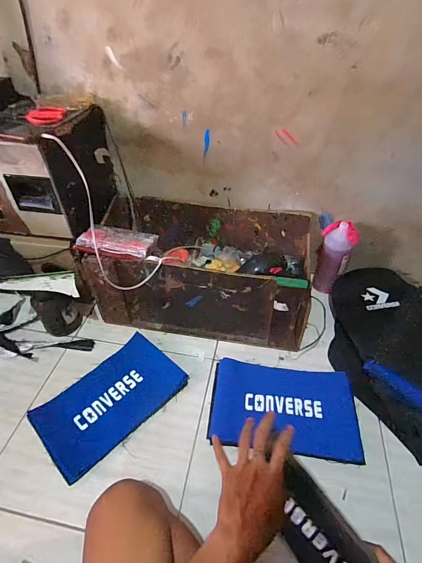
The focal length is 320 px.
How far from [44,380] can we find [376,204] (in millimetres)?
1128

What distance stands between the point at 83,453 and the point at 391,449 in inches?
25.65

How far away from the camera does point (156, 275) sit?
80.8 centimetres

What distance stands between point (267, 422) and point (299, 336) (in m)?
0.330

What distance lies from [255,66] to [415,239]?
28.02 inches

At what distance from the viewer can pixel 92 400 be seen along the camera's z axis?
0.751 metres

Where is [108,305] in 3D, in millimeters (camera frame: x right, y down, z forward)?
(-284, 66, 885)

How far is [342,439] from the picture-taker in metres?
0.695

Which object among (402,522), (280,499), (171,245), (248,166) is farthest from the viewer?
(171,245)

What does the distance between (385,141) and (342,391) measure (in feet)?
2.491

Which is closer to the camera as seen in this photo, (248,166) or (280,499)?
(280,499)

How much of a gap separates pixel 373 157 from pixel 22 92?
3.447 ft

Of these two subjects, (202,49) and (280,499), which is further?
(202,49)

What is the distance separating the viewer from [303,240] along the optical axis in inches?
38.32

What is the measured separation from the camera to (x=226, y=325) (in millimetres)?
867

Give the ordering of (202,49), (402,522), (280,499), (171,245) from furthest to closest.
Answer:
(171,245) > (202,49) > (402,522) > (280,499)

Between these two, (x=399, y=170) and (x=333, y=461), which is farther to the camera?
(x=399, y=170)

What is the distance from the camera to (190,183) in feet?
3.252

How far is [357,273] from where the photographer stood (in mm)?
982

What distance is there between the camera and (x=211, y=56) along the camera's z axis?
79.2 centimetres

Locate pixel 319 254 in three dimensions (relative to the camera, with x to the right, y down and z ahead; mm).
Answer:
(331, -82, 978)

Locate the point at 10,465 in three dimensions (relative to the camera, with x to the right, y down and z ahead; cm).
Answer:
(-43.0, 39.4, 68.8)

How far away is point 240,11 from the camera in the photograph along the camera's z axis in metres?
0.731
